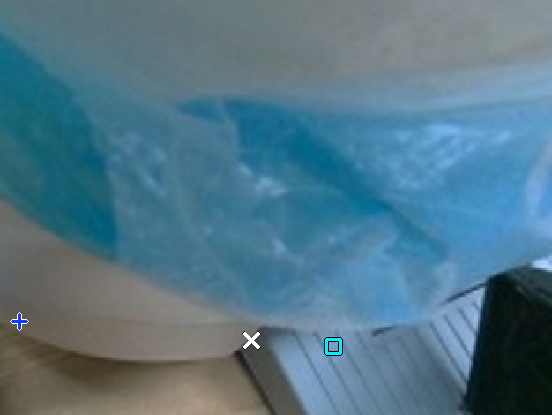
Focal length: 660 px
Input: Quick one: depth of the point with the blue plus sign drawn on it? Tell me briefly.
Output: I'd say 0.096 metres.
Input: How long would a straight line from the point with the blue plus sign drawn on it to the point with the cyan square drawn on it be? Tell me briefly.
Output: It's about 0.050 metres.
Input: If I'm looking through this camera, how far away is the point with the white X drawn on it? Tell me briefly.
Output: The camera is 0.109 metres from the point with the white X drawn on it.
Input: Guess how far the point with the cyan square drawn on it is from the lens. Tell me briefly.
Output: The camera is 0.110 metres from the point with the cyan square drawn on it.
